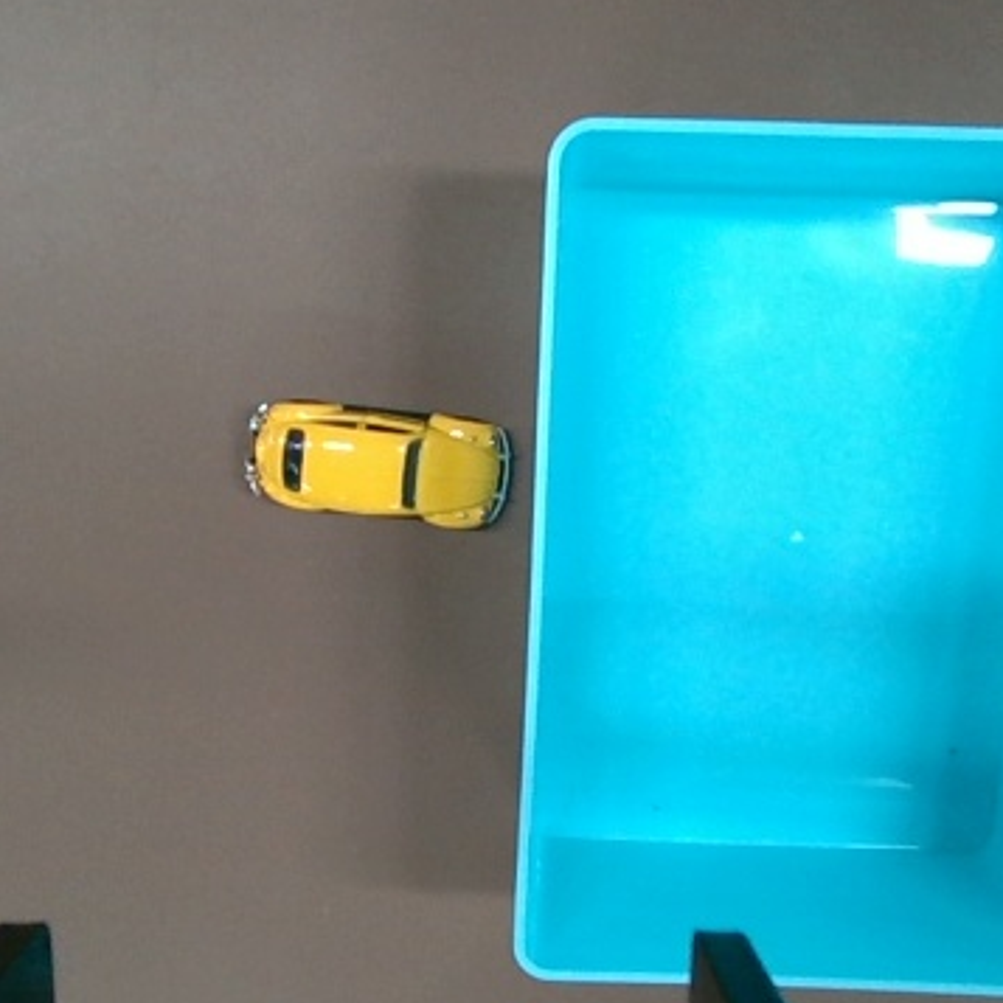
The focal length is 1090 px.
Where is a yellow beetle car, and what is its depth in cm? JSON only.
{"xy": [375, 464], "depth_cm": 45.1}
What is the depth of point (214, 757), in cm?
52.3
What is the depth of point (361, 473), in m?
0.453
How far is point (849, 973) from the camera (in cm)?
42.4
